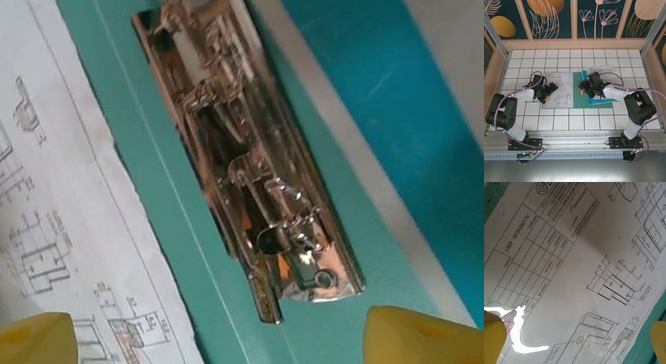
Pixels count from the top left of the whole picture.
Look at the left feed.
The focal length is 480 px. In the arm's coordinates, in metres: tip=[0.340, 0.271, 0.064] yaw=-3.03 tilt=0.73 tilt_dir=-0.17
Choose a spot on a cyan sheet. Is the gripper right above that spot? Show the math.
Cyan sheet: at (388, 71)
Spot straight below the gripper: (328, 253)
Gap right in the picture ~ 0.011 m
Gap up in the picture ~ 0.048 m
Picture right, in the arm's axes = (cos(yaw), sin(yaw)) = (cos(-3.03), sin(-3.03)) = (-0.994, -0.111)
Picture up, in the arm's axes = (-sin(yaw), cos(yaw)) = (0.111, -0.994)
Move = gap right * picture right + gap up * picture up = 0.011 * (-0.994, -0.111) + 0.048 * (0.111, -0.994) = (-0.006, -0.049) m
Goal = tip + move = (0.340, 0.271) + (-0.006, -0.049) = (0.334, 0.222) m
Distance to move = sqrt((-0.006)**2 + (-0.049)**2) = 0.049 m
Lined up (within 0.02 m)? 0.049 >= 0.02, so no
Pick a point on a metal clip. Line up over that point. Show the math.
Metal clip: at (238, 143)
Spot straight below the gripper: (328, 253)
Gap right in the picture ~ -0.027 m
Gap up in the picture ~ 0.027 m
Picture right, in the arm's axes = (cos(yaw), sin(yaw)) = (cos(-3.03), sin(-3.03)) = (-0.994, -0.111)
Picture up, in the arm's axes = (-sin(yaw), cos(yaw)) = (0.111, -0.994)
Move = gap right * picture right + gap up * picture up = -0.027 * (-0.994, -0.111) + 0.027 * (0.111, -0.994) = (0.030, -0.024) m
Goal = tip + move = (0.340, 0.271) + (0.030, -0.024) = (0.370, 0.247) m
Distance to move = sqrt(0.030**2 + (-0.024)**2) = 0.038 m
Already lined up (within 0.02 m)? 0.038 >= 0.02, so no
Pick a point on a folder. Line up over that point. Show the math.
Folder: at (125, 47)
Spot straight below the gripper: (328, 253)
Gap right in the picture ~ -0.078 m
Gap up in the picture ~ 0.052 m
Picture right, in the arm's axes = (cos(yaw), sin(yaw)) = (cos(-3.03), sin(-3.03)) = (-0.994, -0.111)
Picture up, in the arm's axes = (-sin(yaw), cos(yaw)) = (0.111, -0.994)
Move = gap right * picture right + gap up * picture up = -0.078 * (-0.994, -0.111) + 0.052 * (0.111, -0.994) = (0.083, -0.043) m
Goal = tip + move = (0.340, 0.271) + (0.083, -0.043) = (0.423, 0.228) m
Distance to move = sqrt(0.083**2 + (-0.043)**2) = 0.093 m
Already lined up (within 0.02 m)? 0.093 >= 0.02, so no
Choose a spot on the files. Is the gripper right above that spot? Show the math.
Files: at (5, 169)
Spot straight below the gripper: (328, 253)
Gap right in the picture ~ -0.176 m
Gap up in the picture ~ -0.008 m (measured parallel to the ground, though from here the point appears above the landing spot)
Picture right, in the arm's axes = (cos(yaw), sin(yaw)) = (cos(-3.03), sin(-3.03)) = (-0.994, -0.111)
Picture up, in the arm's axes = (-sin(yaw), cos(yaw)) = (0.111, -0.994)
Move = gap right * picture right + gap up * picture up = -0.176 * (-0.994, -0.111) + (-0.008) * (0.111, -0.994) = (0.174, 0.027) m
Goal = tip + move = (0.340, 0.271) + (0.174, 0.027) = (0.514, 0.298) m
Distance to move = sqrt(0.174**2 + 0.027**2) = 0.176 m
Lined up (within 0.02 m)? 0.176 >= 0.02, so no
